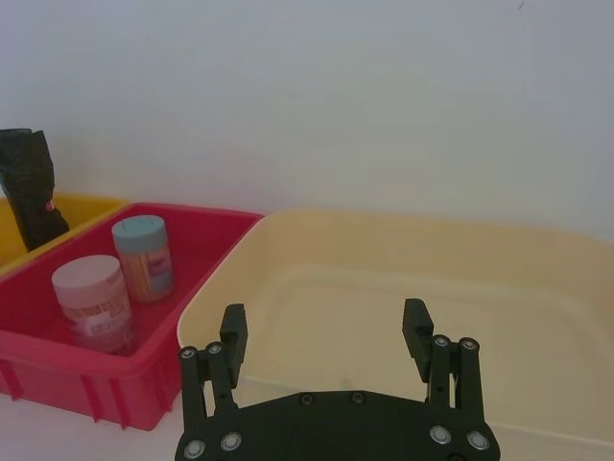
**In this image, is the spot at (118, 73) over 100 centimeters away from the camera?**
No

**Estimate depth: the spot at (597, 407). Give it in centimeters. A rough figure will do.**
The spot at (597, 407) sits about 28 centimeters away.

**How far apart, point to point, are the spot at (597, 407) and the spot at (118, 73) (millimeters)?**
They're about 560 millimeters apart.

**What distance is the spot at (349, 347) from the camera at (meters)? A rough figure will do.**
0.34 meters, roughly.

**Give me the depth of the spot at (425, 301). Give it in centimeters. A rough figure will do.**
Estimated at 40 centimeters.

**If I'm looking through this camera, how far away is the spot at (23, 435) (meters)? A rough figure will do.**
Around 0.27 meters.

